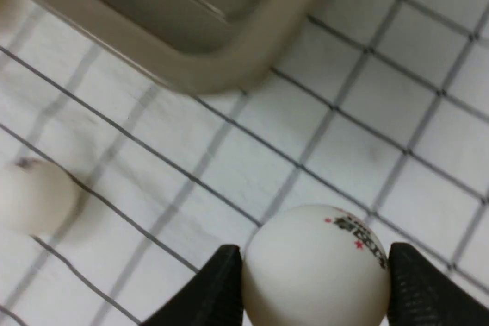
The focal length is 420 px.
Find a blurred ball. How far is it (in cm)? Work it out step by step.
Pixel: (33, 197)
Edge pixels: (39, 159), (39, 235)
Span in the image = 235 − 159 = 76 px
True span ≈ 4.4 cm
Distance = focal length × true span ÷ span in the image = 420 × 4.4 ÷ 76 = 24.3 cm
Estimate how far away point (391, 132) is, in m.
0.256
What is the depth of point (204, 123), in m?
0.260
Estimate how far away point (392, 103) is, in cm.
26.0
